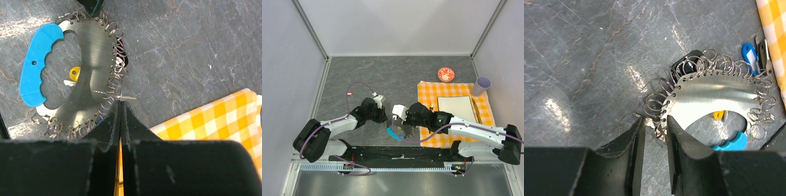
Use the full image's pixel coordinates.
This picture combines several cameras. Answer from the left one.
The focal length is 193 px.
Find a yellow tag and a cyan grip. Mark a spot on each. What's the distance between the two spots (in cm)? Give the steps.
Yellow tag: pixel (74, 73), depth ~ 28.0 cm
Cyan grip: pixel (40, 64), depth ~ 26.1 cm
Gap across the image ~ 4.3 cm
Depth gap = 28.0 - 26.1 = 1.9 cm
Distance = sqrt(gap across the image**2 + depth gap**2) = sqrt(4.3**2 + 1.9**2) = 4.7 cm
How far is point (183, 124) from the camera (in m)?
0.33
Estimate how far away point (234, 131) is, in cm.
37.8
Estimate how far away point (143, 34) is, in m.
0.31
